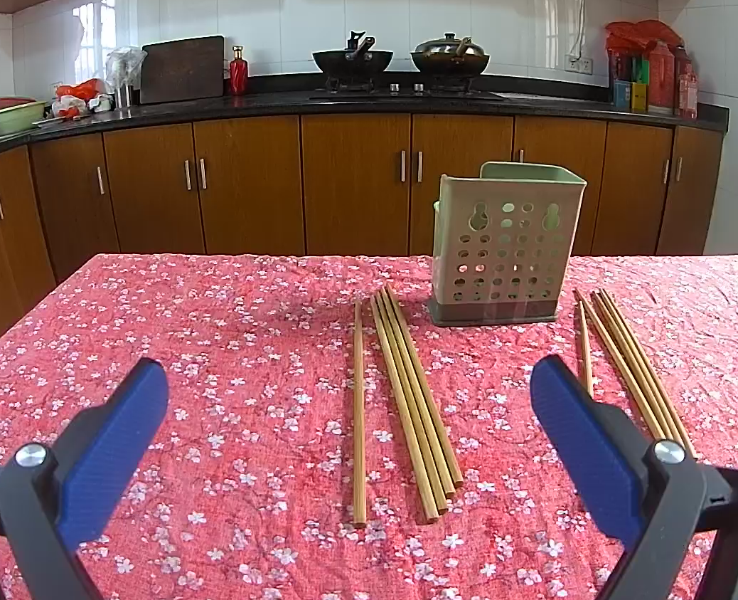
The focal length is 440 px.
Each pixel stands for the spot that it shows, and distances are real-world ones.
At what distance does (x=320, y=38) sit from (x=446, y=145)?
83.2 centimetres

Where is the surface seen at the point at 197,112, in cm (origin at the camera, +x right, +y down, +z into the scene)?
(-58.4, -62.2, 130.2)

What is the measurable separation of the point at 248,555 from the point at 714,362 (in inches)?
16.46

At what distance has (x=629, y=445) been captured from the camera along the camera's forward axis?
0.074m

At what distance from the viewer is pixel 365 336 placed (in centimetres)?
39.3

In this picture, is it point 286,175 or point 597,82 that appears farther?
point 597,82

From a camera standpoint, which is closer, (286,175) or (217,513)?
(217,513)

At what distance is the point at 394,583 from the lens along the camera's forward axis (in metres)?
0.188

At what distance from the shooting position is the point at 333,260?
52.9 cm

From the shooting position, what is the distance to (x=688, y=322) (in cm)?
39.2

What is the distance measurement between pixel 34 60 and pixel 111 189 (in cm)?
117.2

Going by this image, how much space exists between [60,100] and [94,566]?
2143mm

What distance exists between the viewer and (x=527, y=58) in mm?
1765

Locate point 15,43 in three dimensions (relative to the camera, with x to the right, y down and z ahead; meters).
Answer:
(-1.937, -1.319, 1.475)

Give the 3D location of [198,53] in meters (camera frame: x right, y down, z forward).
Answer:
(-0.760, -1.079, 1.610)

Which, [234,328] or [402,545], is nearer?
[402,545]

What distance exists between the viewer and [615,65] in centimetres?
169.4

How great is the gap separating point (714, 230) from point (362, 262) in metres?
2.017

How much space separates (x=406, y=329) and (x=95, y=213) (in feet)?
5.077

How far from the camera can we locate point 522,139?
1.414m

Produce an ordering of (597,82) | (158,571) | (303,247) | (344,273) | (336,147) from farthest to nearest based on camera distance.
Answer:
(597,82) → (303,247) → (336,147) → (344,273) → (158,571)

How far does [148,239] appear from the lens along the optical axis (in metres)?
1.499

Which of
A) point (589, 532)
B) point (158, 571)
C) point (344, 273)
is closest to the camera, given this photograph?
point (158, 571)
